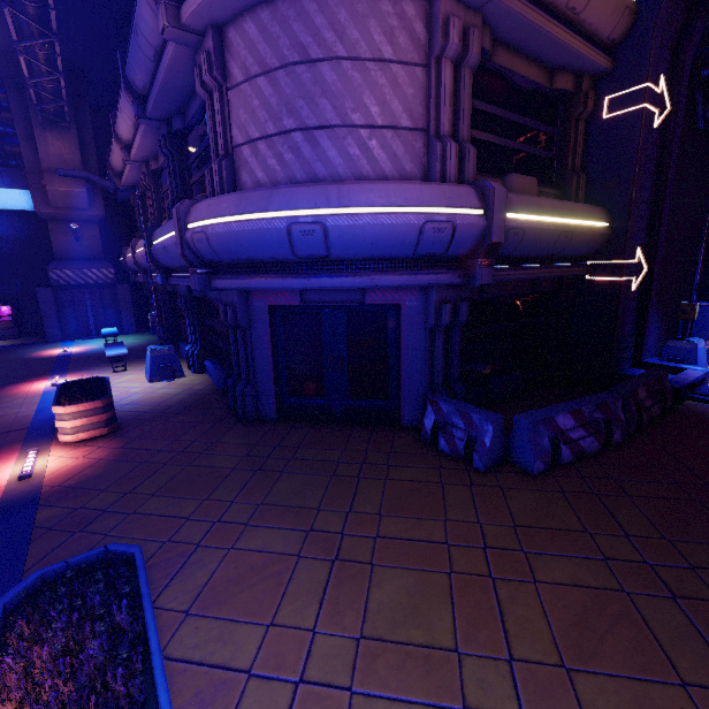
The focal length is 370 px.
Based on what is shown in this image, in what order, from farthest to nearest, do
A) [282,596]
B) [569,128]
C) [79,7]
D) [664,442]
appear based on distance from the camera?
[79,7], [569,128], [664,442], [282,596]

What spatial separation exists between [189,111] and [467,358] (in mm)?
9635

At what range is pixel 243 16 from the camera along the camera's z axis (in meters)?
6.35

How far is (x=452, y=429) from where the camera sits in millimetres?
6651

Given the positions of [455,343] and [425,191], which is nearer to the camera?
[425,191]

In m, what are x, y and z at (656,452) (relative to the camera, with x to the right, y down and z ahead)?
(5.37, 1.75, 6.53)

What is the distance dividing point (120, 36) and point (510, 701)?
2228 cm

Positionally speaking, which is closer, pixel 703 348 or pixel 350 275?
pixel 350 275

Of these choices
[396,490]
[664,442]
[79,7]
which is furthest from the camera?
[79,7]

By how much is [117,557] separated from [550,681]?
12.9 feet

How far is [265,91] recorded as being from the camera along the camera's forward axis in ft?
21.1

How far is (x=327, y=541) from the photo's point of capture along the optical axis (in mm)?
4674

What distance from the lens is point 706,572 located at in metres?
4.03

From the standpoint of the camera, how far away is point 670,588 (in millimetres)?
3853

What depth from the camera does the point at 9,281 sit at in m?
20.6

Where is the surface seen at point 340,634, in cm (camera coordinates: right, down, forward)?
(-14, 263, 349)

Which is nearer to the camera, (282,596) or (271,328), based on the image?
(282,596)

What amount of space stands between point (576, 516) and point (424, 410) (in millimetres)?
3305

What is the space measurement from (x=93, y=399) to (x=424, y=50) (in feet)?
30.4

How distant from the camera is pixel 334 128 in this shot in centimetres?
622

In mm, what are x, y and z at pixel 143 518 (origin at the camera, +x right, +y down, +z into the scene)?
(-2970, 2304, 5221)

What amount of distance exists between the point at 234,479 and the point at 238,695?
3348mm

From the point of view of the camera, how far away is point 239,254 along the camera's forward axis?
6473 millimetres
